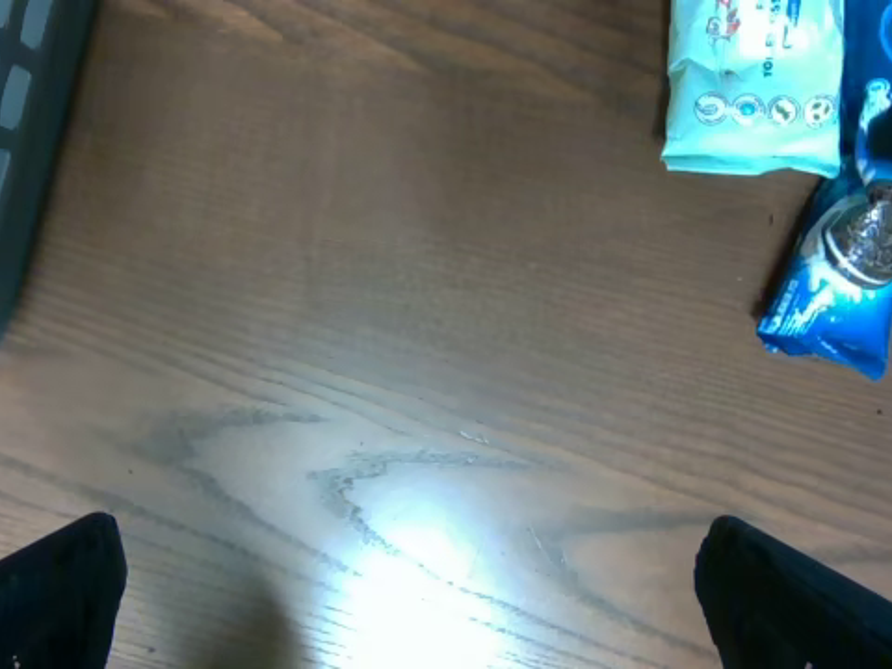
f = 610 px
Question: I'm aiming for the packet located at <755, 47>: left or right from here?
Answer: That's right.

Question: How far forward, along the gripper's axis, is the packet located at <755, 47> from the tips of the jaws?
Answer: 21.4 cm more.

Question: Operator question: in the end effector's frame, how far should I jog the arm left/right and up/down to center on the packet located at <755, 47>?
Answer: Go 15.1 cm right and 7.1 cm up.

